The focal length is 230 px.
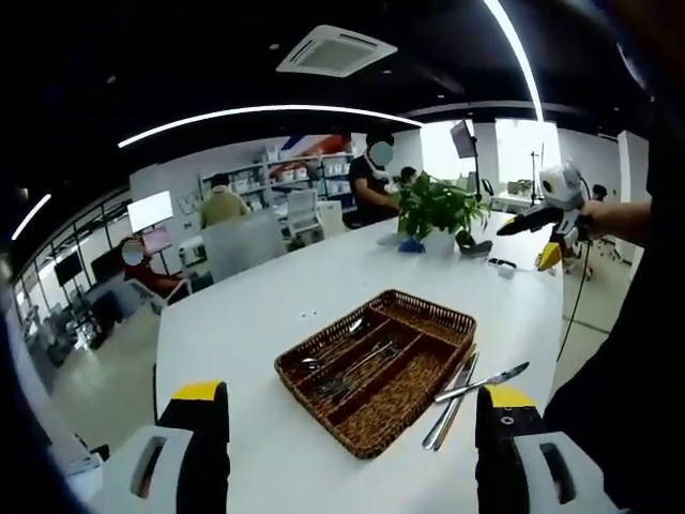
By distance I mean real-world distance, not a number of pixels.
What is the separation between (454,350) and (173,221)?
5.668 m

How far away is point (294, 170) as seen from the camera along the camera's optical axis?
16.013 feet

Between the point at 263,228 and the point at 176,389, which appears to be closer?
the point at 176,389

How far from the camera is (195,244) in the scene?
234.9 centimetres

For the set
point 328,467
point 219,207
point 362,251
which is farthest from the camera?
point 219,207

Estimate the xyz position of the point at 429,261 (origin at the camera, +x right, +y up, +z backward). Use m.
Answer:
(0.286, 0.067, -0.843)

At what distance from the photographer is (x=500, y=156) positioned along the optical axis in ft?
12.468

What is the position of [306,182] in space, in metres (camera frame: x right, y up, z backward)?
(-1.208, 2.376, -5.125)

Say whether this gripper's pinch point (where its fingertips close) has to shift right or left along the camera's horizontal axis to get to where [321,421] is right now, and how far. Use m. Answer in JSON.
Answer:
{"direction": "left", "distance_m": 0.050}

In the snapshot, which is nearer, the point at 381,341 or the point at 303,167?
the point at 381,341

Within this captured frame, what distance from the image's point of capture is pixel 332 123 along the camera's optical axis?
15.803 ft

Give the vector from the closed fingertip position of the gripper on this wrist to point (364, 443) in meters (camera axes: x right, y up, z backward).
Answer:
(0.016, -0.195, -0.149)

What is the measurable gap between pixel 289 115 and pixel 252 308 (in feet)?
16.955

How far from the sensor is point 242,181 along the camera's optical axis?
4.320 meters

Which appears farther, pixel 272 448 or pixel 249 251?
pixel 249 251

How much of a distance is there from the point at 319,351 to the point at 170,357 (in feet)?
1.529

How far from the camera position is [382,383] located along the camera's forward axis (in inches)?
14.38

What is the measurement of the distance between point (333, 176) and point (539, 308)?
226.45 inches

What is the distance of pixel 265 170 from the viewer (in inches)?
174.47

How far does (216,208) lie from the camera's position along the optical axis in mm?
1903

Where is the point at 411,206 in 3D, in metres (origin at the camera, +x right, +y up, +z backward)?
(0.212, 0.277, -0.811)

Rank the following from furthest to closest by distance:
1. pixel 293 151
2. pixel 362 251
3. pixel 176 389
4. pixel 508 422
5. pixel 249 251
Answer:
pixel 293 151 > pixel 249 251 > pixel 362 251 > pixel 176 389 > pixel 508 422

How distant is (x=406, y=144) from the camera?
17.784ft

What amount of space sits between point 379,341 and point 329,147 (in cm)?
603.6

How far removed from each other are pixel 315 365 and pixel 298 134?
223.57 inches

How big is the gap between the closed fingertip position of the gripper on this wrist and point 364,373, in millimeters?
308

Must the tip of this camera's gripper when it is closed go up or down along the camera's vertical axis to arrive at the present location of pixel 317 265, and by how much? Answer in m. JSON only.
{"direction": "up", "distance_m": 0.110}
